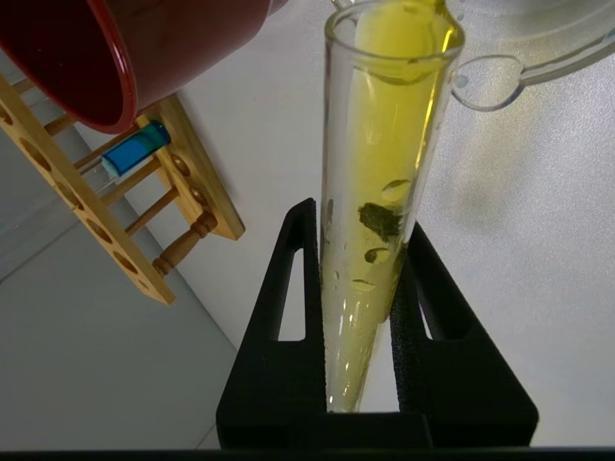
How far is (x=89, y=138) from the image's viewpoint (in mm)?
425

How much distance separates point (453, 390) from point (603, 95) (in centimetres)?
10.9

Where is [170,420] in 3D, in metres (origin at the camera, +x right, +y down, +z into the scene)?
(-0.209, 0.291, 0.636)

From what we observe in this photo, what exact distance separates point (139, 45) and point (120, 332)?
509 millimetres

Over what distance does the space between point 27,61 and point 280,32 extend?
9.8cm

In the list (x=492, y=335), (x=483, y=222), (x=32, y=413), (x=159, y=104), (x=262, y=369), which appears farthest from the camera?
(x=32, y=413)

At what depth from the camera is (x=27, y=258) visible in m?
0.434

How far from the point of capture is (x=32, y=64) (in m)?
0.144

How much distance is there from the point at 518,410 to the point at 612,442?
9.75 inches

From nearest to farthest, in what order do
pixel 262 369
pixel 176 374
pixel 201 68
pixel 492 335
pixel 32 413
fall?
pixel 262 369 < pixel 201 68 < pixel 492 335 < pixel 32 413 < pixel 176 374

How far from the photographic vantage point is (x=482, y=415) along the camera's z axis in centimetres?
6.6

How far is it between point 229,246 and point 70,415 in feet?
1.061

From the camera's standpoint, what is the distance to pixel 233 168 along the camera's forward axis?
0.290 meters

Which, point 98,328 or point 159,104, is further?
point 98,328

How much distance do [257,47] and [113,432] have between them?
22.31 inches

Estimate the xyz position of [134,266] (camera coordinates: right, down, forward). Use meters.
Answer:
(-0.115, 0.024, 0.276)

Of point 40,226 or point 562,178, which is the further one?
point 40,226

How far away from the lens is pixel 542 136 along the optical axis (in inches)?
5.65

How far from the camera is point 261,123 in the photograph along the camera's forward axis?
0.236 metres

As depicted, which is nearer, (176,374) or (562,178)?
(562,178)

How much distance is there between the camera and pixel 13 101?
7.99 inches

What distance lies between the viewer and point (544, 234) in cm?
17.1

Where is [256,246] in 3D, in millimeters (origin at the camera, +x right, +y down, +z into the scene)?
(-44, 14, 359)
